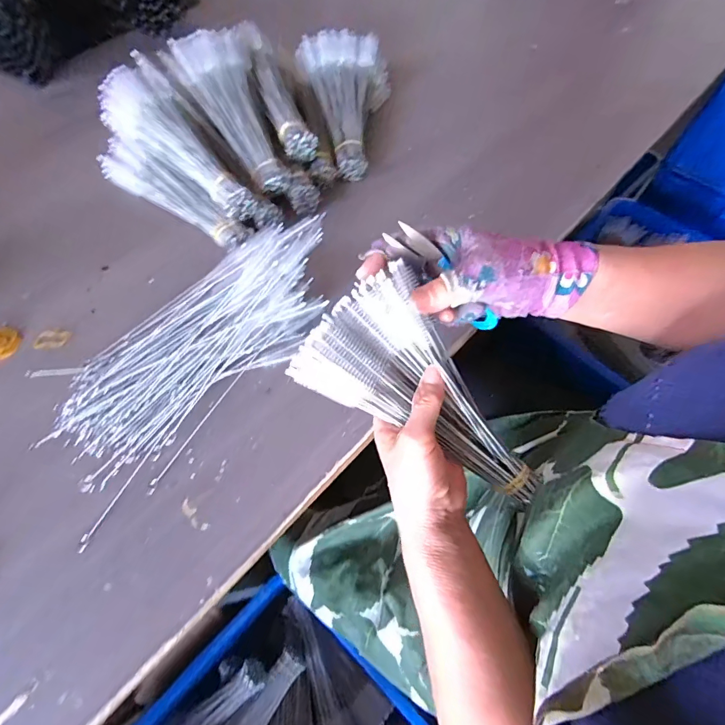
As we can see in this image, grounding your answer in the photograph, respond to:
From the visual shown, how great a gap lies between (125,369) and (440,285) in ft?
1.028

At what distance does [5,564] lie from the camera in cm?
33.9

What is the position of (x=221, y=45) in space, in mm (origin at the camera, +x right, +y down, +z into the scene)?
(-182, -408, 526)

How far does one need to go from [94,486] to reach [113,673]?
14.7 centimetres

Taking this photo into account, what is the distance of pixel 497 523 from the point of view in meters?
0.381

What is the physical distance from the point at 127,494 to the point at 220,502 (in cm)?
8.4

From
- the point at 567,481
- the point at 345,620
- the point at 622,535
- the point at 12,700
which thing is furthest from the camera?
the point at 345,620

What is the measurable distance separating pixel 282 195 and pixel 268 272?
16.4cm

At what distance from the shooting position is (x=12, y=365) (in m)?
0.419

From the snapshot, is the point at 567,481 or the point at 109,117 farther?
the point at 109,117

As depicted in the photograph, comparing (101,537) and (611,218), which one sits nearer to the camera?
(101,537)

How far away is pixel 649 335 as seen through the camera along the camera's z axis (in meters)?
0.322

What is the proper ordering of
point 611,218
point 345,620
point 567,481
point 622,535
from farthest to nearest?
point 611,218 → point 345,620 → point 567,481 → point 622,535

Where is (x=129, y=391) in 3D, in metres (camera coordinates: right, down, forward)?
(-0.225, 0.028, 0.394)

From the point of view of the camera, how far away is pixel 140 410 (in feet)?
1.284

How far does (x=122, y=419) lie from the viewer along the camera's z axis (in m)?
0.387

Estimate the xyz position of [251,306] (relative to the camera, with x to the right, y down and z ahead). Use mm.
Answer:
(-110, -56, 404)

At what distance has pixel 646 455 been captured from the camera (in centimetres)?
21.4

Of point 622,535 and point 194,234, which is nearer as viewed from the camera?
point 622,535

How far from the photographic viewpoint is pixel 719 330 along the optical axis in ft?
0.991

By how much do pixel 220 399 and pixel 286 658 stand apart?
0.541m

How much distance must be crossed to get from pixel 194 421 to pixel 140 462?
0.059 m

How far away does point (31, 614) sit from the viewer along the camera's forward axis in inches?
12.82
